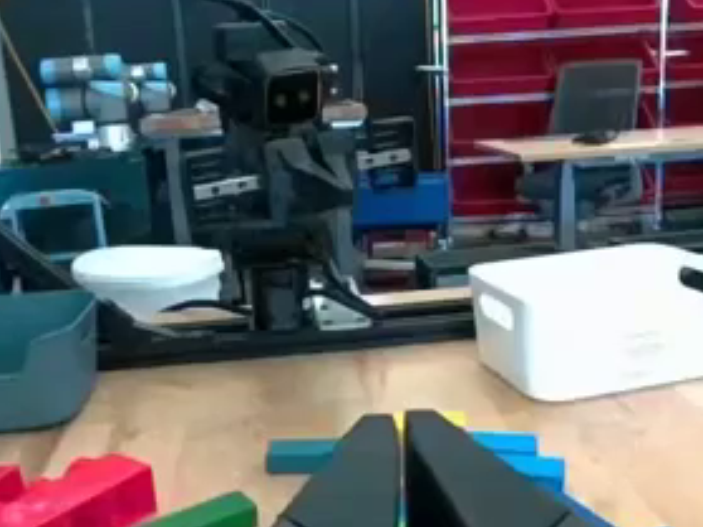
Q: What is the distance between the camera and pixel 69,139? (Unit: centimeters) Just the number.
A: 294.4
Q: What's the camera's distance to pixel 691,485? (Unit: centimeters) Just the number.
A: 49.0
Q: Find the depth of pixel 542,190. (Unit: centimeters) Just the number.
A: 371.0
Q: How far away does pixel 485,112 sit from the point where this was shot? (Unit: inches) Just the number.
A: 168.1
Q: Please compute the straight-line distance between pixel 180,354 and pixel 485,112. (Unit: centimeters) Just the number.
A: 371.1
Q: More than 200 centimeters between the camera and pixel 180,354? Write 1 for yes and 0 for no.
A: 0
